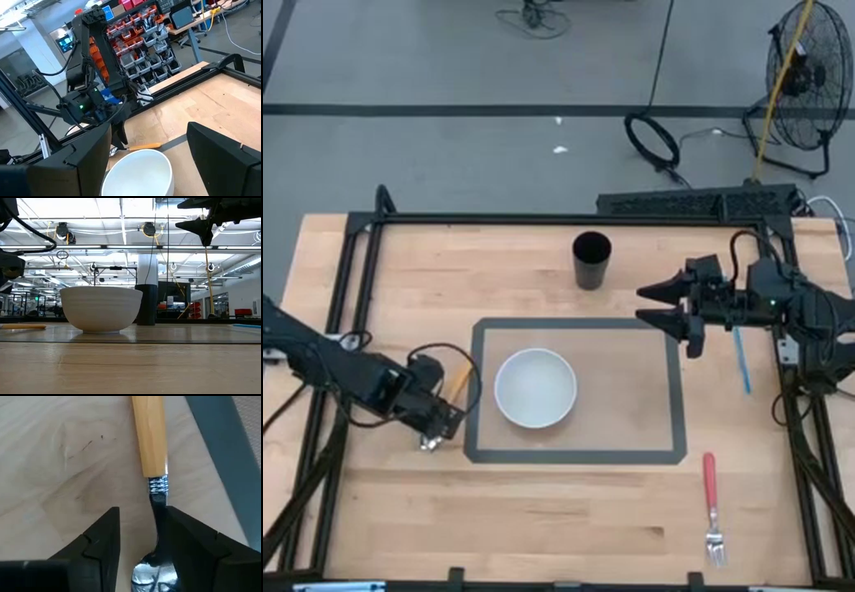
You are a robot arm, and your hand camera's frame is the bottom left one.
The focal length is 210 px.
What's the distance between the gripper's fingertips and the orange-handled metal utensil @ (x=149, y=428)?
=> 4.3 cm
